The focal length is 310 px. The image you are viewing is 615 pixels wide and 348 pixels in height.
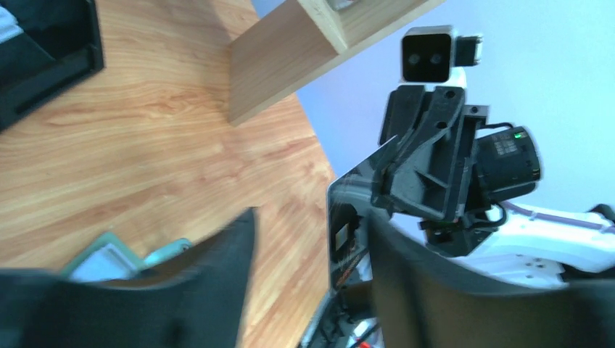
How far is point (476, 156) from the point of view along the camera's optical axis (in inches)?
11.56

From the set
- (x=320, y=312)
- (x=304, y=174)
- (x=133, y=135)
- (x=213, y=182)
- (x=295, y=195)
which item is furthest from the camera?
(x=304, y=174)

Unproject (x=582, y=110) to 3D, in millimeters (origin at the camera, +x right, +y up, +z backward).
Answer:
(515, 128, -592)

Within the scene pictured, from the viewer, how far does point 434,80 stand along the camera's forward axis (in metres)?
0.270

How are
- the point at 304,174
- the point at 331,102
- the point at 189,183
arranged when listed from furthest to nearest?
the point at 331,102 > the point at 304,174 > the point at 189,183

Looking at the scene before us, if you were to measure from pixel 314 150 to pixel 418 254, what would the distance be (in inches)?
25.18

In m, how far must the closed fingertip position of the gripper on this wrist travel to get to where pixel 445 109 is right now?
0.140

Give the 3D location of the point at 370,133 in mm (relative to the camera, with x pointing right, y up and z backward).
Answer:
(138, 108, -764)

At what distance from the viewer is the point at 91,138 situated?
297mm

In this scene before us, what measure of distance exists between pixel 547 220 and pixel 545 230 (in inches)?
0.71

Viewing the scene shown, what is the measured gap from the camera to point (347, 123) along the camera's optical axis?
2.549 feet

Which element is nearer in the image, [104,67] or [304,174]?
[104,67]

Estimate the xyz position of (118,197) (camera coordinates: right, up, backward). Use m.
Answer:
(-0.187, -0.019, -0.298)

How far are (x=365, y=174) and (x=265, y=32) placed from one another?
45.5cm

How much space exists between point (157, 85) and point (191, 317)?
1.302 ft

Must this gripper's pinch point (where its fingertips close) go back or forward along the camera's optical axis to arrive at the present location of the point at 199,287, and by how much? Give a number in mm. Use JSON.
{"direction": "back", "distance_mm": 77}

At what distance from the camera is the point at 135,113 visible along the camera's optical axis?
0.350 meters

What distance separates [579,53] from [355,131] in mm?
454

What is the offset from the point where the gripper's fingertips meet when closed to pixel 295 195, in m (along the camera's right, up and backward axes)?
(-0.031, -0.016, -0.432)

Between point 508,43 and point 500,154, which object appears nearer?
point 500,154

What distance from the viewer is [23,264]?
22.3 cm

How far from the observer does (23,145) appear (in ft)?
0.817

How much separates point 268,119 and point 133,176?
1.041ft

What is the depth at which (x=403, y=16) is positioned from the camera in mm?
369

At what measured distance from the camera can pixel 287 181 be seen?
1.887 feet

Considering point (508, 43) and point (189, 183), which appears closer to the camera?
point (189, 183)

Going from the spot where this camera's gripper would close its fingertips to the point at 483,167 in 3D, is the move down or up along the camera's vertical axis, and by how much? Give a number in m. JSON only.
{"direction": "up", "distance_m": 0.027}
